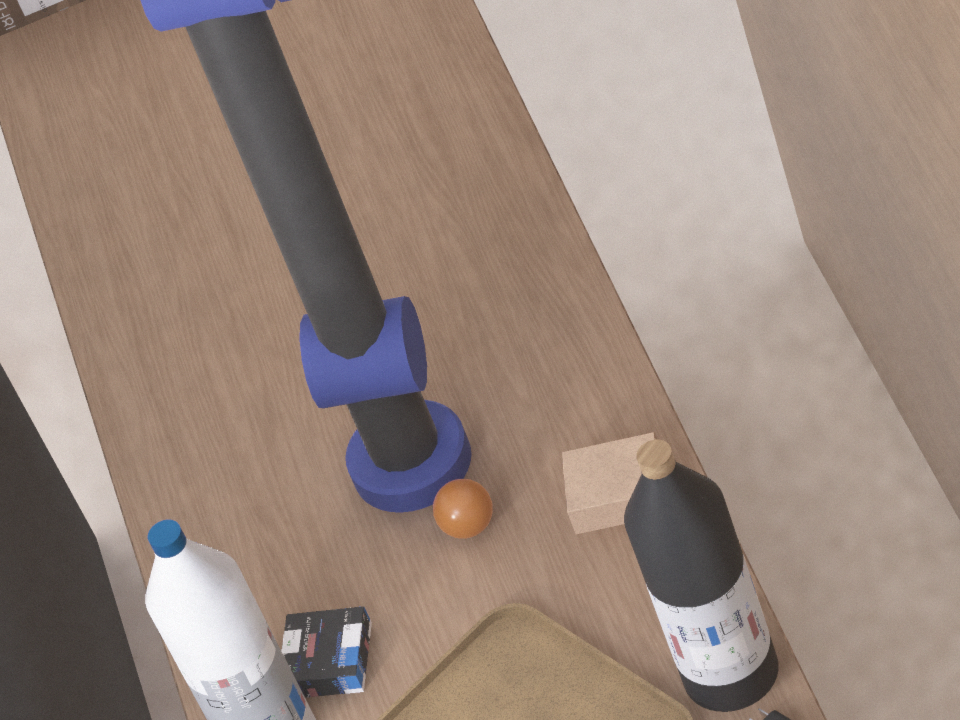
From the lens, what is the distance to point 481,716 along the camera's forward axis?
3158mm

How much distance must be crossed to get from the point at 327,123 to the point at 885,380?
3.212 feet

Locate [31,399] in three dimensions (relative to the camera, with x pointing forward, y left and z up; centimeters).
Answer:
(481.6, 62.2, -5.5)

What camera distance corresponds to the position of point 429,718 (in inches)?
124.88

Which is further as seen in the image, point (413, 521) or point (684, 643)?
point (413, 521)

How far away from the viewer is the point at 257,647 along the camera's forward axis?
10.066 feet

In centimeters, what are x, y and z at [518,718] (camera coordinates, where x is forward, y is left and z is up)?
(314.5, -3.5, -32.5)

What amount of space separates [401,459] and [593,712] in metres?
0.346

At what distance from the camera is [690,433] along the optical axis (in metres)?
4.459

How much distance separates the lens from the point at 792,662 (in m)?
3.110

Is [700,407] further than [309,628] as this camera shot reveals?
Yes

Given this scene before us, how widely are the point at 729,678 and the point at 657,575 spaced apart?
153mm

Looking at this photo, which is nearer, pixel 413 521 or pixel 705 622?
pixel 705 622

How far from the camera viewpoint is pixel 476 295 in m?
3.517

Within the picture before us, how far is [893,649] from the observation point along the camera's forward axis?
13.615 ft

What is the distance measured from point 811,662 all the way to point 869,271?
474 mm

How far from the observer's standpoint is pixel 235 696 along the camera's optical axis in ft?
10.122
